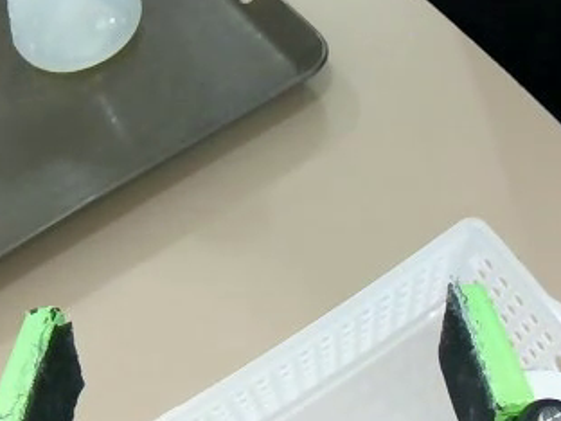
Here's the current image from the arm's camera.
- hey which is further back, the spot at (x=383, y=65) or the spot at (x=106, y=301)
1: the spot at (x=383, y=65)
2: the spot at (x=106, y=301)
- 1
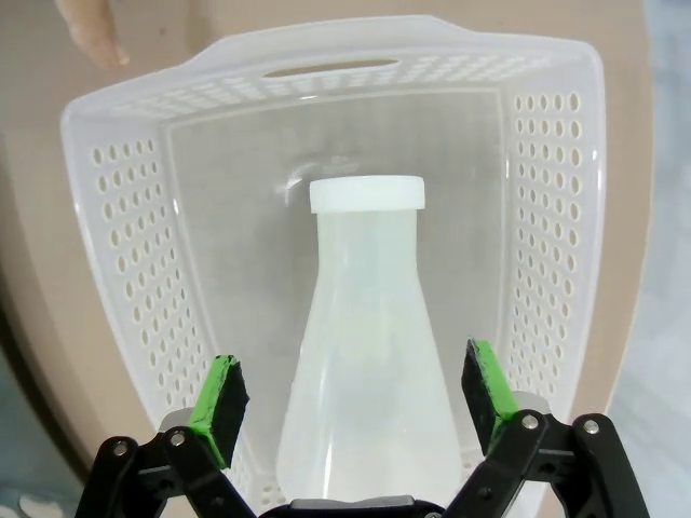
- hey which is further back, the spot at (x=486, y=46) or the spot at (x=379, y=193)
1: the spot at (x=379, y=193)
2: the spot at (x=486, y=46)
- 1
